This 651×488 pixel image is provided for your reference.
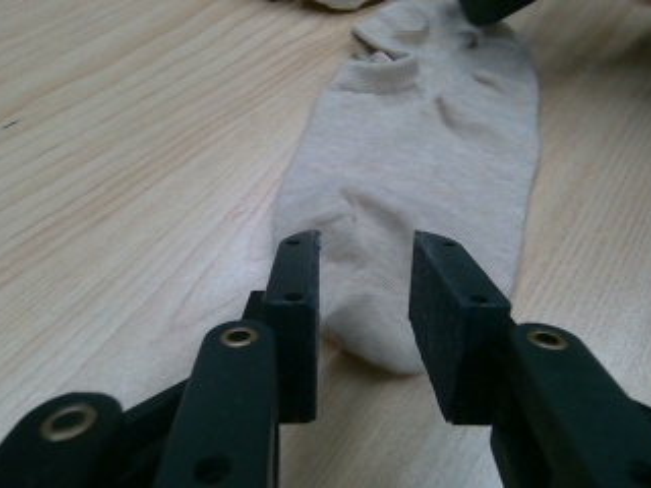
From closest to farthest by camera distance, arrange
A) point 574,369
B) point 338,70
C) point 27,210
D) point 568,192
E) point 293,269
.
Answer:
point 574,369 < point 293,269 < point 27,210 < point 568,192 < point 338,70

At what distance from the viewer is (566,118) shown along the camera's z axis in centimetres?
18.7

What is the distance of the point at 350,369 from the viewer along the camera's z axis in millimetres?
116

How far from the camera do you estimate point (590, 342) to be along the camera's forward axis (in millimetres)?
131

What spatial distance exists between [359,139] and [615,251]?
97 mm

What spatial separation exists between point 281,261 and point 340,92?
113 millimetres

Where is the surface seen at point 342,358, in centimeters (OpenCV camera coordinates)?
(0.4, 2.9, 11.0)

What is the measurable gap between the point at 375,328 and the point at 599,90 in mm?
172

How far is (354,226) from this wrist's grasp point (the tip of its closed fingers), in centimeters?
2.1

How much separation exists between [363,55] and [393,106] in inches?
1.58

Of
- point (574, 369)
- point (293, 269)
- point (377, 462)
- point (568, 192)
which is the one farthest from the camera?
point (568, 192)

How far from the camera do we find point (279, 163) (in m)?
0.161

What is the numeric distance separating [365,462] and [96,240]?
10.3 centimetres

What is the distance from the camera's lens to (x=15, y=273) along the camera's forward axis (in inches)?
5.12

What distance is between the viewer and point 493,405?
76 millimetres

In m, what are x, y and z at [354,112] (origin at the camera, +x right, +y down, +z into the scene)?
(0.012, -0.051, 0.173)

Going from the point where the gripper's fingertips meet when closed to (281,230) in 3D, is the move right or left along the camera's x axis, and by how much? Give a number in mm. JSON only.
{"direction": "left", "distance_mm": 23}

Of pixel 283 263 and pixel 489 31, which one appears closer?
pixel 283 263

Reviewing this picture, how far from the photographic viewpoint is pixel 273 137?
0.168 meters

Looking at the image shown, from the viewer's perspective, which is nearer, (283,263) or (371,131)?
(283,263)

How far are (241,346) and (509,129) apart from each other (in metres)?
0.147

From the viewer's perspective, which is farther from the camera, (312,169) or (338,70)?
(338,70)

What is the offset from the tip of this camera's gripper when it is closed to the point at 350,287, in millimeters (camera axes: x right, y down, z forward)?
(-3, 5, 3)

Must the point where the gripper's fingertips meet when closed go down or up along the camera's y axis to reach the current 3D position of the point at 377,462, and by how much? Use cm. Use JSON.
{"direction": "down", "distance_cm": 4.8}

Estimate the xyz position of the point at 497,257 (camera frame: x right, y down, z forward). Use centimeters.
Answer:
(5.5, 0.4, 14.0)

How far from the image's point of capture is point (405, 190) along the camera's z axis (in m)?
0.152

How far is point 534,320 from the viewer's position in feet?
0.435
